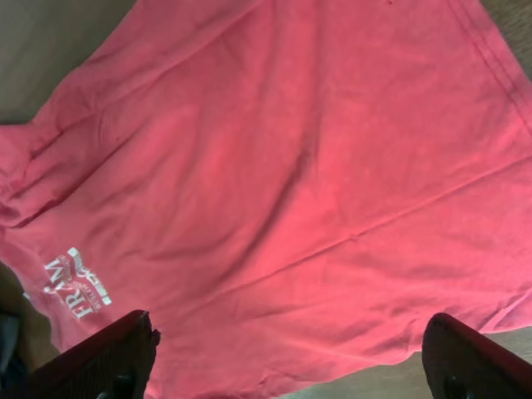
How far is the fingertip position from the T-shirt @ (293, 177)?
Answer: 24.0 cm
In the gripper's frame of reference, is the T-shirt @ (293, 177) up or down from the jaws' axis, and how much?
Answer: 4.8 cm down
